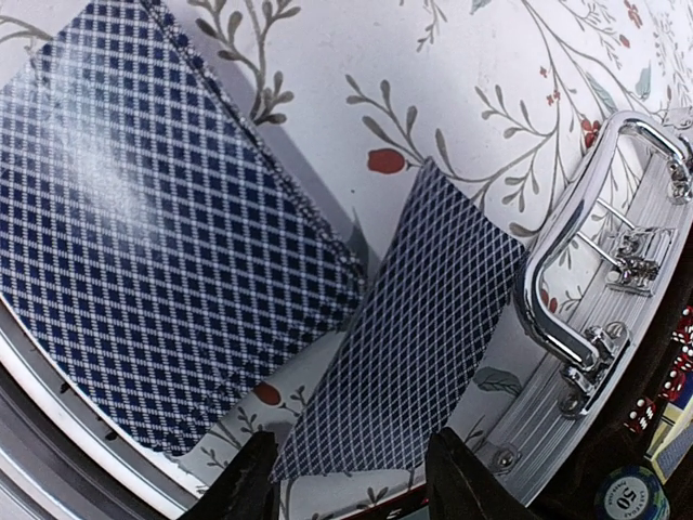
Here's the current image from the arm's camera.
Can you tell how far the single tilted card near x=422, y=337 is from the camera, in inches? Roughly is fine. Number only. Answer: 4
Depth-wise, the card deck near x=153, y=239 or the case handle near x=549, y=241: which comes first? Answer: card deck
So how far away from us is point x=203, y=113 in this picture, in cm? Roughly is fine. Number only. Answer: 6
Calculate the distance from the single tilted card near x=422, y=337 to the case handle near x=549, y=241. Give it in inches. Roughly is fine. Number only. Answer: 2
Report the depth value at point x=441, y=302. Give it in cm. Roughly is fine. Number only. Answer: 10
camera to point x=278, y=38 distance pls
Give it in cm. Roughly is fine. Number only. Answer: 8
